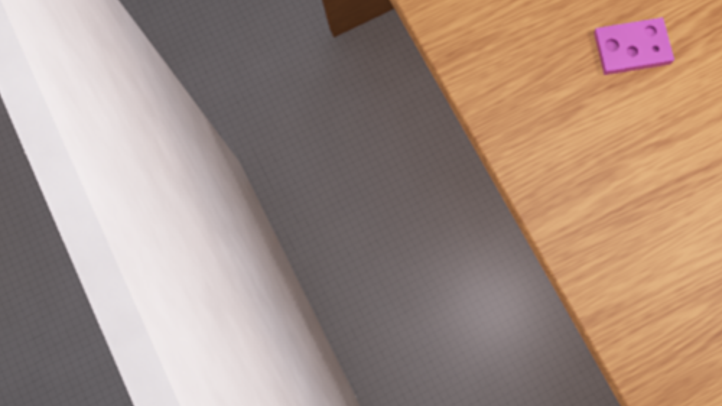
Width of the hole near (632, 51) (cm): 1.4
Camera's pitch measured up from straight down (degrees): 16
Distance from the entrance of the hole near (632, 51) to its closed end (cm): 0.8
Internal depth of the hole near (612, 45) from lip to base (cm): 0.7
